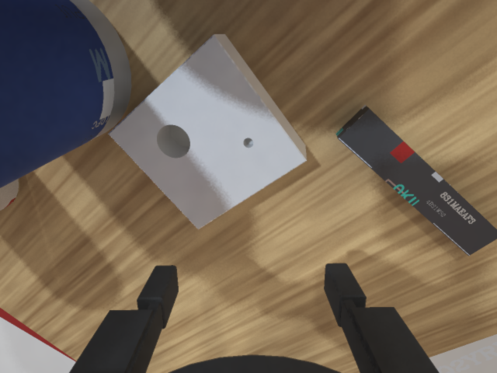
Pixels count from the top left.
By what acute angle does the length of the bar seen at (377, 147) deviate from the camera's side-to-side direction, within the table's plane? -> Approx. 39 degrees
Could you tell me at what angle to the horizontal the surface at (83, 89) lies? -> Approx. 90 degrees
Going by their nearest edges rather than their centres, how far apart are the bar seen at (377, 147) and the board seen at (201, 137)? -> Approx. 1.4 centimeters
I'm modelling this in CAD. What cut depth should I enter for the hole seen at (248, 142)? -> Approx. 0.4 centimeters
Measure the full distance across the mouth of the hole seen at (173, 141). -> Approx. 1.4 centimeters
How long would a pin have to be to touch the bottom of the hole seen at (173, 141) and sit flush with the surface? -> Approx. 1.5 centimeters
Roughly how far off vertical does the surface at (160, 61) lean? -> Approx. 90 degrees
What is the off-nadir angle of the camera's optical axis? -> Approx. 28 degrees
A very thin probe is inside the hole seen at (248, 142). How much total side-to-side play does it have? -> Approx. 0.4 centimeters
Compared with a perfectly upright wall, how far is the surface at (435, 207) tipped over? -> Approx. 90 degrees
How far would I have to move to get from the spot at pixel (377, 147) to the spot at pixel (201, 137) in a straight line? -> Approx. 7.3 centimeters
